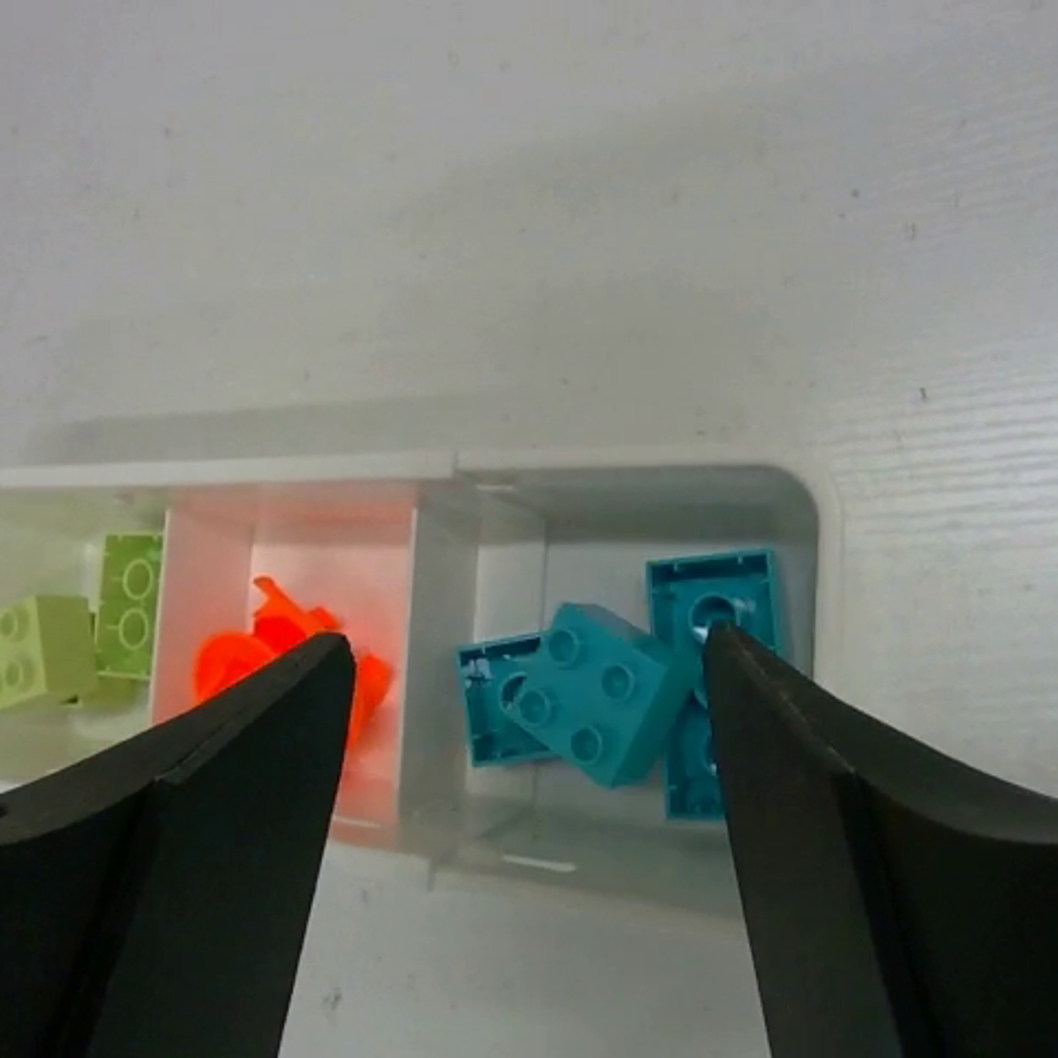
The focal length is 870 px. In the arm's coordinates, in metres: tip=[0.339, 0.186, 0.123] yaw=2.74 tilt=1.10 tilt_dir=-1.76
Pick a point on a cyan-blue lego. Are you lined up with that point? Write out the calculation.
Cyan-blue lego: at (605, 688)
Where the gripper would land, going straight down: (626, 659)
Offset right in the image ≈ -0.005 m
Offset up in the image ≈ -0.006 m
Image right, in the arm's axes = (cos(yaw), sin(yaw)) = (cos(2.74), sin(2.74)) = (-0.920, 0.391)
Image up, in the arm's axes = (-sin(yaw), cos(yaw)) = (-0.391, -0.920)
Move = offset right * image right + offset up * image up = -0.005 * (-0.920, 0.391) + (-0.006) * (-0.391, -0.920) = (0.007, 0.004) m
New position = tip + move = (0.339, 0.186) + (0.007, 0.004) = (0.346, 0.190) m
Distance to move = sqrt(0.007^2 + 0.004^2) = 0.008 m
Lined up (within 0.02 m)? 0.008 < 0.02, so yes
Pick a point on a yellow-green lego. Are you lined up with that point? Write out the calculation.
Yellow-green lego: at (31, 649)
Where the gripper would land, going straight down: (626, 659)
Offset right in the image ≈ -0.190 m
Offset up in the image ≈ 0.007 m
Image right, in the arm's axes = (cos(yaw), sin(yaw)) = (cos(2.74), sin(2.74)) = (-0.920, 0.391)
Image up, in the arm's axes = (-sin(yaw), cos(yaw)) = (-0.391, -0.920)
Move = offset right * image right + offset up * image up = -0.190 * (-0.920, 0.391) + 0.007 * (-0.391, -0.920) = (0.172, -0.081) m
New position = tip + move = (0.339, 0.186) + (0.172, -0.081) = (0.511, 0.105) m
Distance to move = sqrt(0.172^2 + (-0.081)^2) = 0.190 m
Lined up (within 0.02 m)? 0.190 >= 0.02, so no
